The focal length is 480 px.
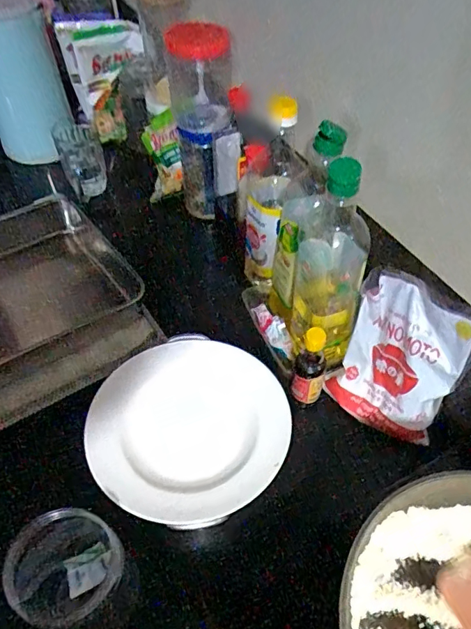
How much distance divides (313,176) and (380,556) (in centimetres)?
42.1

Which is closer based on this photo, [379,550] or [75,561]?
[379,550]

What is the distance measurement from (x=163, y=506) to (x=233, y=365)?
18.1cm

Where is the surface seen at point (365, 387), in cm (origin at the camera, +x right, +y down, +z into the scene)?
(17.1, 9.6, 61.9)

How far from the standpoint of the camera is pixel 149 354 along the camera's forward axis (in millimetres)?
581

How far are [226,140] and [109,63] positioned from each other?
401 millimetres

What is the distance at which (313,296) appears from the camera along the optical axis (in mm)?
641

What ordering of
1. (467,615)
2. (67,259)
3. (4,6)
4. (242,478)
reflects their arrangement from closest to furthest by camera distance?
(467,615), (242,478), (67,259), (4,6)

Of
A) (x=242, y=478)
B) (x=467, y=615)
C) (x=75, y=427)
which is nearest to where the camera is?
(x=467, y=615)

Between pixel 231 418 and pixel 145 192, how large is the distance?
0.58 metres

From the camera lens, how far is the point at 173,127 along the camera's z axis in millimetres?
821

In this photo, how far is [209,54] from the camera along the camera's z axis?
73.4 centimetres

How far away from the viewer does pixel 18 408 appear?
61.7 cm

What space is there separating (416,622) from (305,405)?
0.994 feet

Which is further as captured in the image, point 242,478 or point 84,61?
point 84,61

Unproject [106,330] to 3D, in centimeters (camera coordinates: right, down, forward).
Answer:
(-18.3, 2.5, 69.3)

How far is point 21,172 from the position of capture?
1123 millimetres

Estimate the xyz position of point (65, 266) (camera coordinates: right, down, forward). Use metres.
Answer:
(-0.300, -0.084, 0.871)

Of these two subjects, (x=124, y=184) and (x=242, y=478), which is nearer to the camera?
(x=242, y=478)

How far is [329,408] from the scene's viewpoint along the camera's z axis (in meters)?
0.64

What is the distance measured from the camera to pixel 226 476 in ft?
1.59

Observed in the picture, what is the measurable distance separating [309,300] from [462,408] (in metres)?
0.24

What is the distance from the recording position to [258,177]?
705mm
